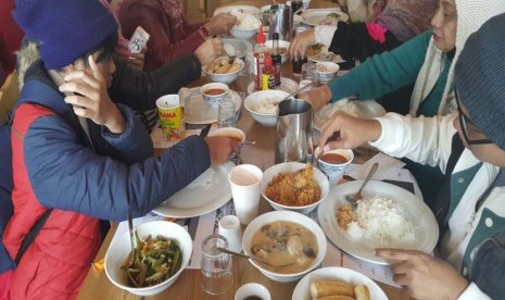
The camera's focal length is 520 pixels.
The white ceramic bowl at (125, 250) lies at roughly 99.4 centimetres from the camera.
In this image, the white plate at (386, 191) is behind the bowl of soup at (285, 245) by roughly 16.9 centimetres.
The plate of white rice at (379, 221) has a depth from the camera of 106.7 centimetres.
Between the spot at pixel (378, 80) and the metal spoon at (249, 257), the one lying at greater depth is the spot at pixel (378, 80).
